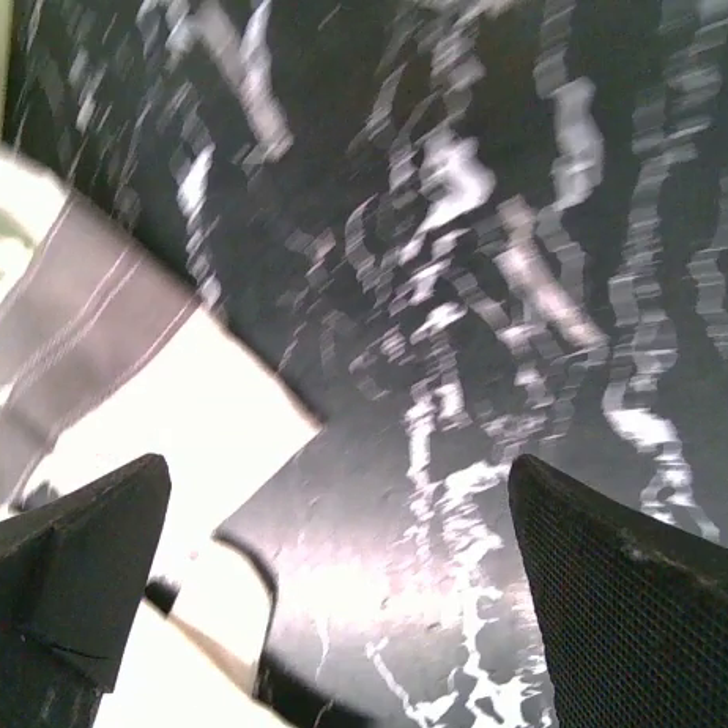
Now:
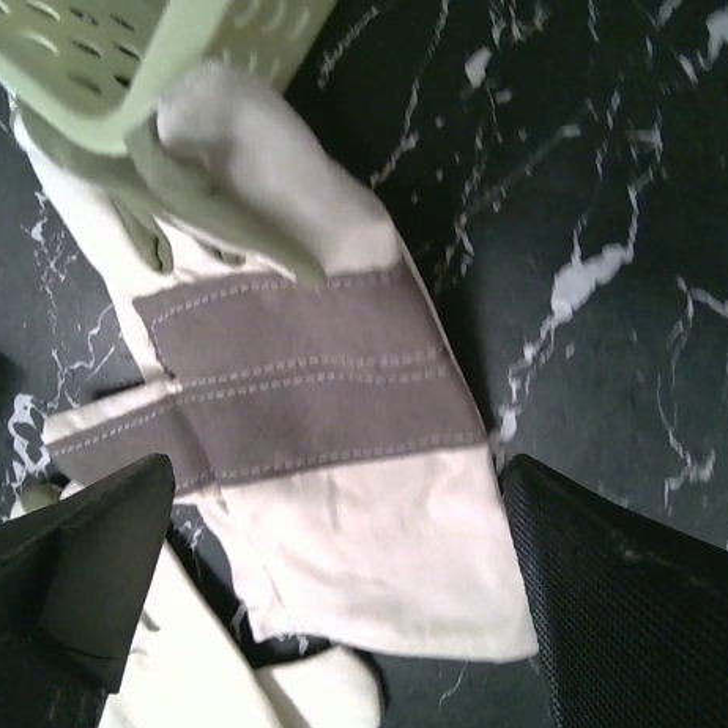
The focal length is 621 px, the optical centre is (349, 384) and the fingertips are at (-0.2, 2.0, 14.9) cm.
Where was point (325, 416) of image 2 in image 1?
[102, 351]
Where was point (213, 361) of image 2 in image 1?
[21, 358]
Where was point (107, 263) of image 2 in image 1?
out of view
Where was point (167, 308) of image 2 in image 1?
out of view
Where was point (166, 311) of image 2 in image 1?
out of view
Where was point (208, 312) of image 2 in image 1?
[5, 325]
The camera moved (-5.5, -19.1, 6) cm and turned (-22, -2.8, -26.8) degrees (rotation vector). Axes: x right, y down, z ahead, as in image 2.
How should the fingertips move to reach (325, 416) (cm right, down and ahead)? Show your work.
In image 1: (102, 351)
Lens distortion: small
Without the rotation = (102, 351) rotated by (22, 2.8, 26.8) degrees = (210, -14)
Shift in y = -14 - 416 = -430 px
Pixels from centre = -14 - 384 = -398 px
Depth = (focal length * move down - pixels from centre * move ahead) / shift = (621 * (-19.1) - (-398) * 6) / (-430) = (-11861.1 - (-2388)) / (-430) = -9473.1 / (-430) = 22.0 cm
Right of the camera = (x - centre x) * depth / focal length = (325 - 349) * 22.0 / 621 = -0.9 cm
Down from the camera = (y - centre y) * depth / focal length = (416 - 384) * 22.0 / 621 = 1.1 cm
From the fingertips = (right, down, depth) - fingertips = (-0.9, 1.1, 22.0) - (-0.2, 2.0, 14.9) = (-0.7, -0.9, 7.1) cm
If I closed now, would that point be between the fingertips? no
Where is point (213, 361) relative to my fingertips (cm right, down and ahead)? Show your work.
In image 1: (21, 358)
Lens distortion: small
Without the rotation = (21, 358) rotated by (22, 2.8, 26.8) degrees = (125, -49)
Shift in y = -49 - 361 = -410 px
Pixels from centre = -49 - 384 = -433 px
Depth = (focal length * move down - pixels from centre * move ahead) / shift = (621 * (-19.1) - (-433) * 6) / (-410) = (-11861.1 - (-2598)) / (-410) = -9263.1 / (-410) = 22.6 cm
Right of the camera = (x - centre x) * depth / focal length = (213 - 349) * 22.6 / 621 = -4.9 cm
Down from the camera = (y - centre y) * depth / focal length = (361 - 384) * 22.6 / 621 = -0.8 cm
From the fingertips = (right, down, depth) - fingertips = (-4.9, -0.8, 22.6) - (-0.2, 2.0, 14.9) = (-4.7, -2.8, 7.7) cm
If I closed now, would that point be between the fingertips? no
